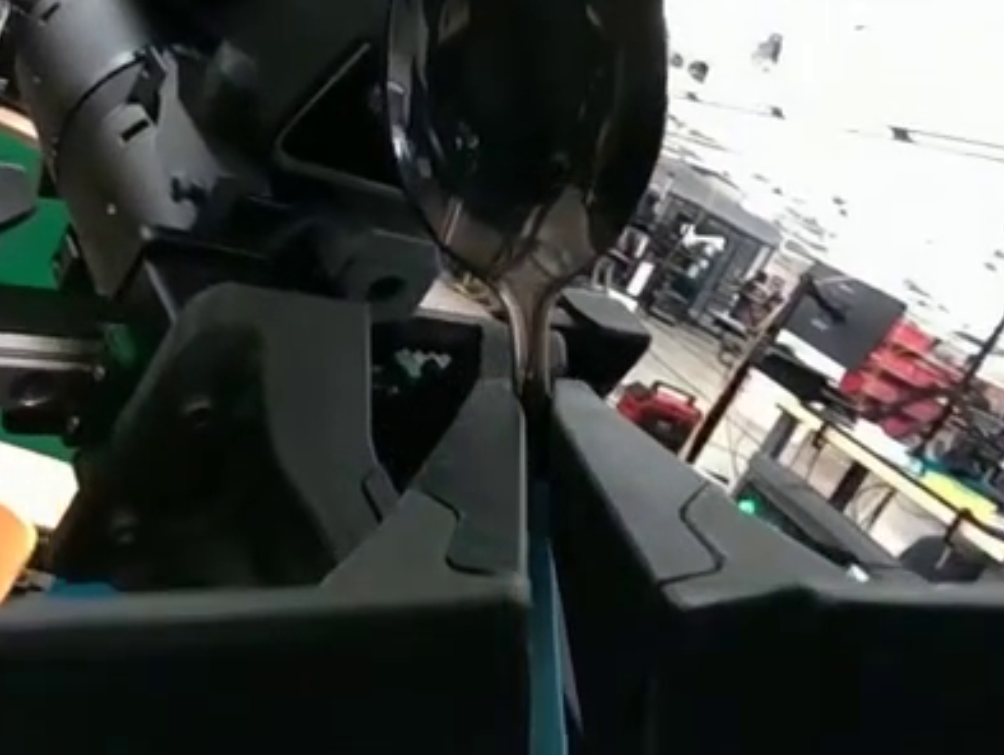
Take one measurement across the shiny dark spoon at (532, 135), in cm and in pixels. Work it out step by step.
Real size: about 3.4 cm
Edge pixels: (393, 135), (661, 135)
Size in the image = 661 - 393 = 268 px
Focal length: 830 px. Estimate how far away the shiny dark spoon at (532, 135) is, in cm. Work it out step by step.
Depth = focal length * real size / size in the image = 830 * 3.4 / 268 = 10.5 cm
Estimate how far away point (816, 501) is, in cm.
337.6
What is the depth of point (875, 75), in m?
4.53
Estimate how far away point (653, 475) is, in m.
0.08
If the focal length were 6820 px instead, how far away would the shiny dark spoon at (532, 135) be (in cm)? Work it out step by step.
Depth = focal length * real size / size in the image = 6820 * 3.4 / 268 = 86.5 cm
